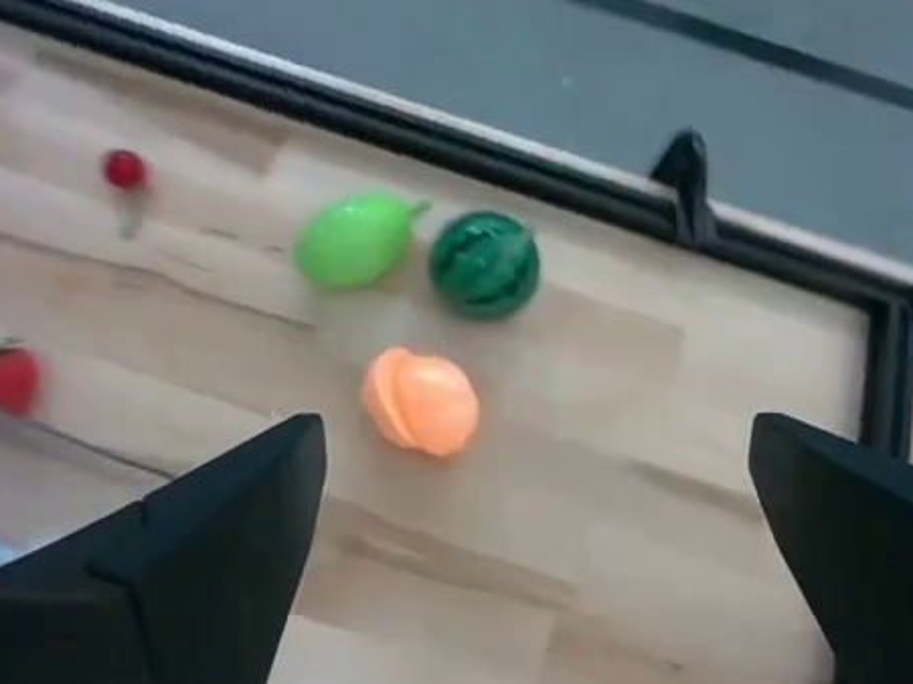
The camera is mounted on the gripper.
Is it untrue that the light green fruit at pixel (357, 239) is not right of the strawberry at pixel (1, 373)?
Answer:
Yes.
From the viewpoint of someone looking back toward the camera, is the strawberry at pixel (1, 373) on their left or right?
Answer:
Right.
